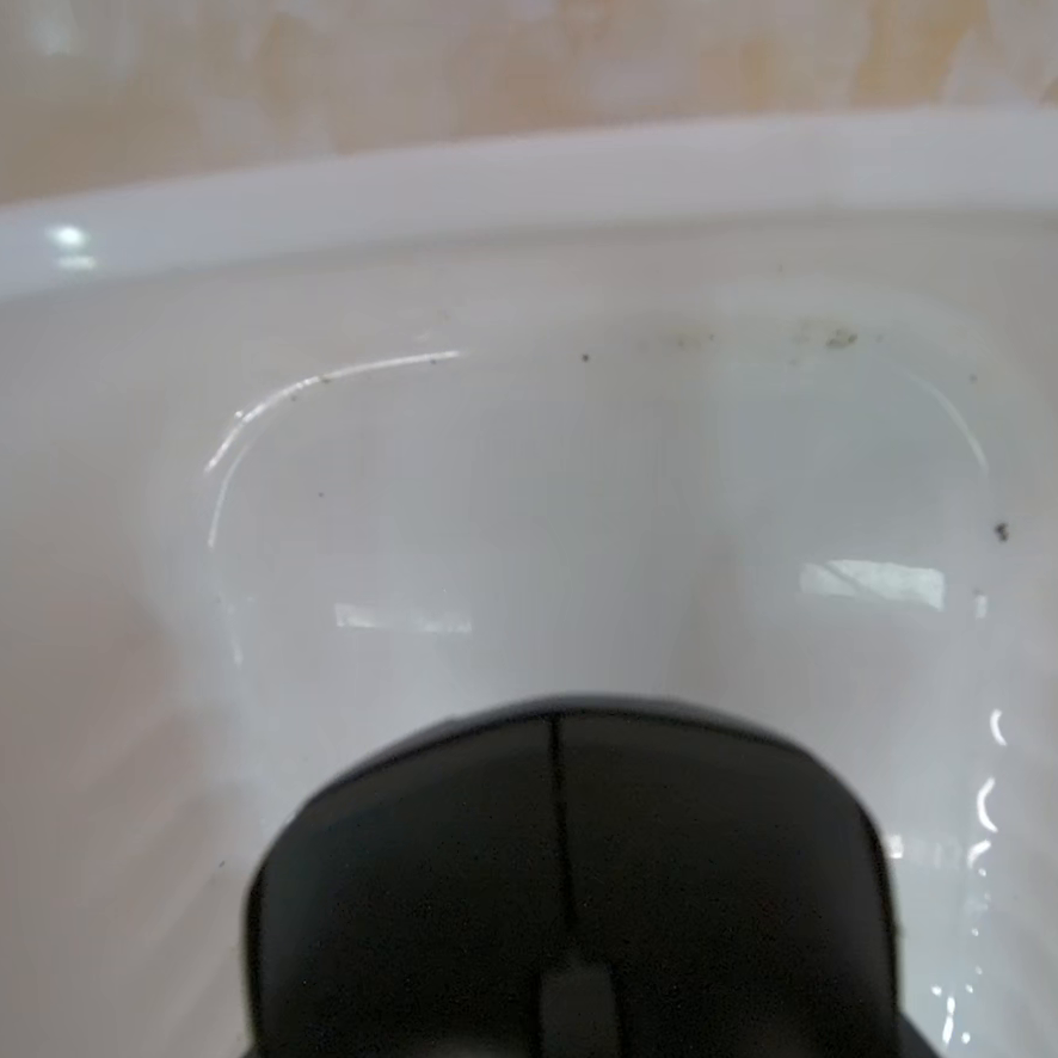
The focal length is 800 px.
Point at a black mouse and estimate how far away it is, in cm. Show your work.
Position in the image: (531, 1001)
Opposite edges: (252, 1019), (896, 1019)
Span in pixels = 896 − 252 = 644 px
True span ≈ 5.4 cm
Distance from the camera = focal length × true span ÷ span in pixels = 800 × 5.4 ÷ 644 = 6.7 cm
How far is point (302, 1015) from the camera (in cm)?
6.4
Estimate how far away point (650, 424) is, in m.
0.12
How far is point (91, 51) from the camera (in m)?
0.10
